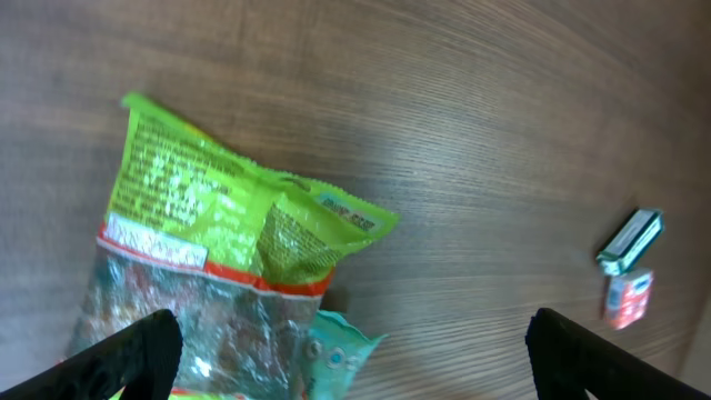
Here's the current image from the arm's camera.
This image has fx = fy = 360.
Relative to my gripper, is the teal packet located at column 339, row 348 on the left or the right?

left

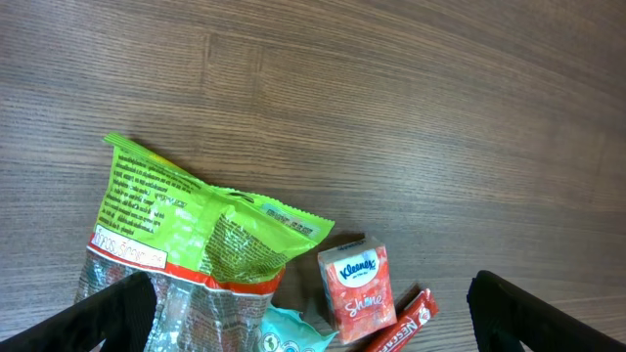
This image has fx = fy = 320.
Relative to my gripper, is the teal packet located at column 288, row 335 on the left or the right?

left

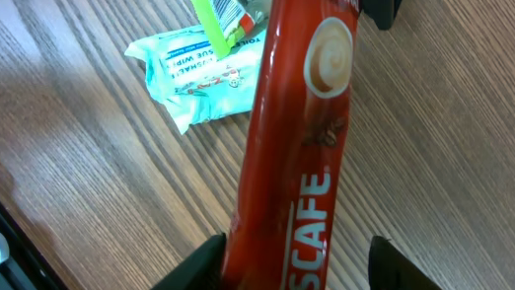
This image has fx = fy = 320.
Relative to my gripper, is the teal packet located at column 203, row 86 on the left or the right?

left

